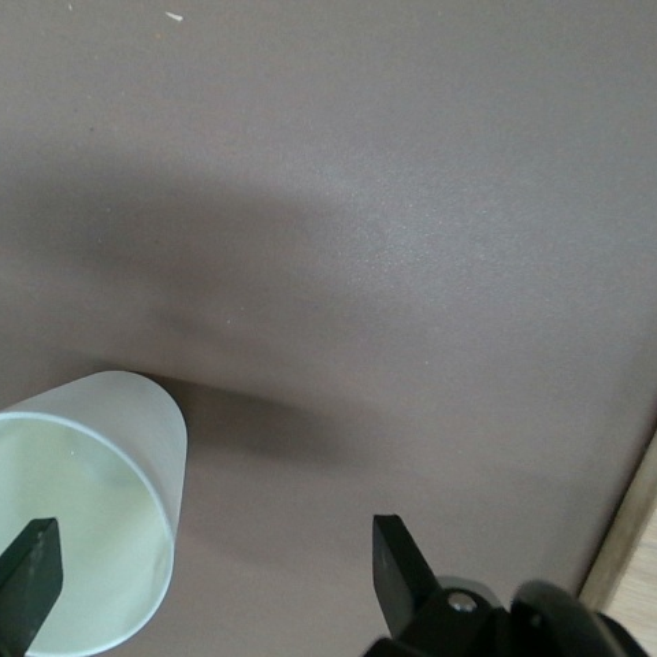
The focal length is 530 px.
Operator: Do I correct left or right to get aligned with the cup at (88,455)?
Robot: left
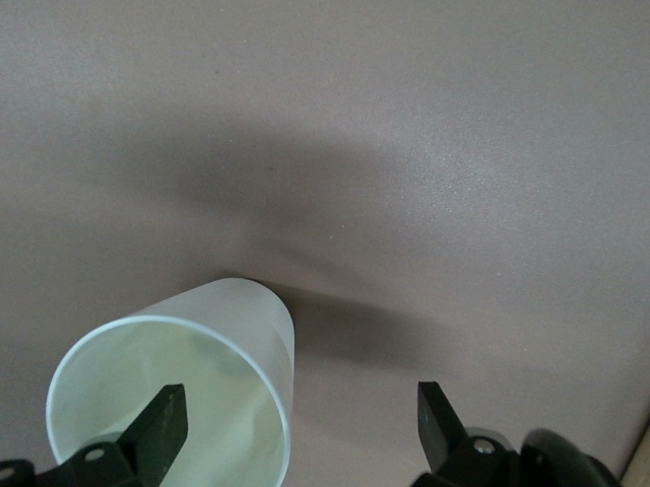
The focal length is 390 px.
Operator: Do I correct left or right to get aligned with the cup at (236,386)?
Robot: left
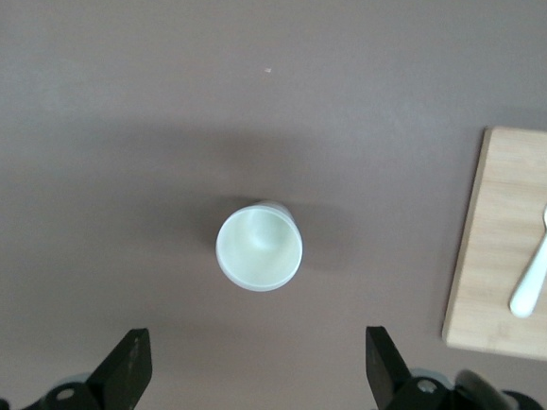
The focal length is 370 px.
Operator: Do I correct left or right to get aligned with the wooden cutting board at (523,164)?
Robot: right
